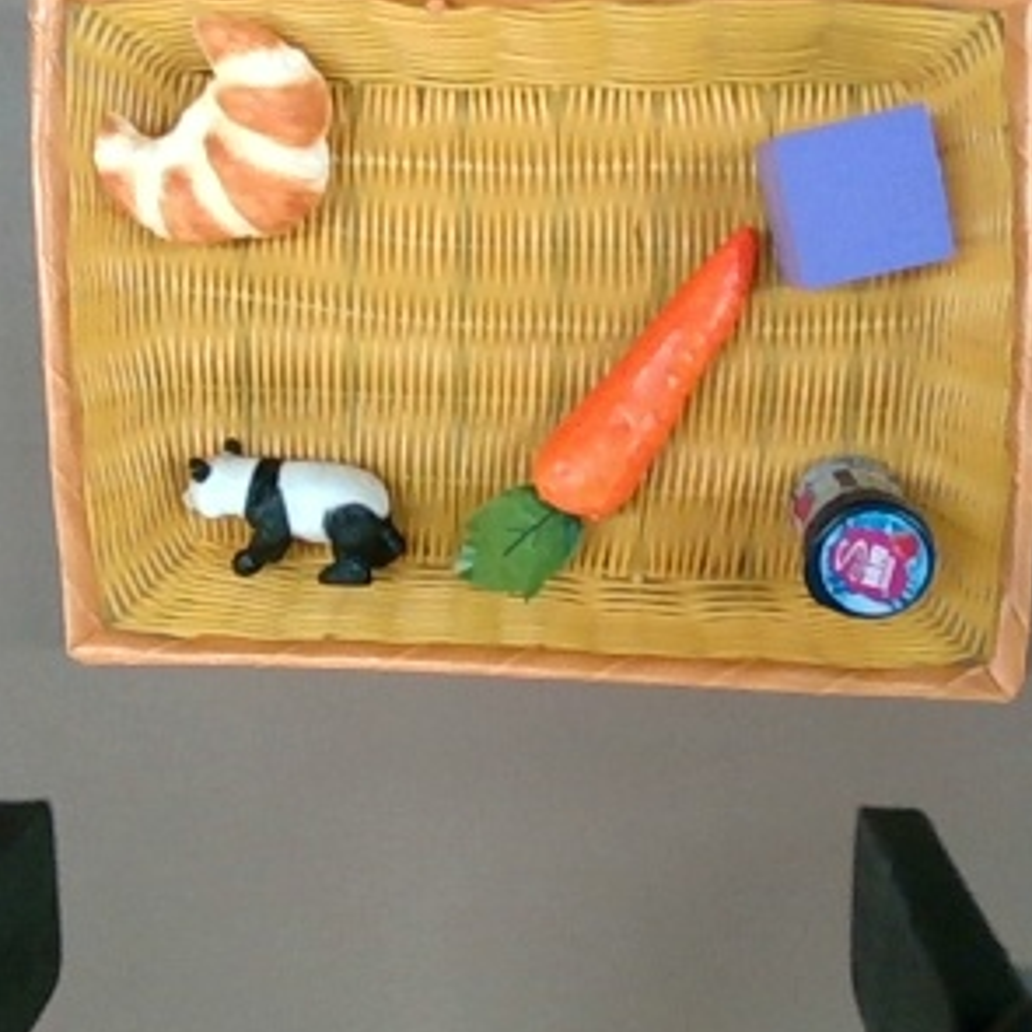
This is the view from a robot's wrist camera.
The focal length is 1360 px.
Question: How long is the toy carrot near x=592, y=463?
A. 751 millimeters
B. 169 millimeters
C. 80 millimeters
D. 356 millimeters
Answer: B

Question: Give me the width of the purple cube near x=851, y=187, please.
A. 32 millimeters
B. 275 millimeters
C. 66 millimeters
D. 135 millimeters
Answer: C

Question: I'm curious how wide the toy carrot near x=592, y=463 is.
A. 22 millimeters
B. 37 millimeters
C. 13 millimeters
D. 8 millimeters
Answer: B

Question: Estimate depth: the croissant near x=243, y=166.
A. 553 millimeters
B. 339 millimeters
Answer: A

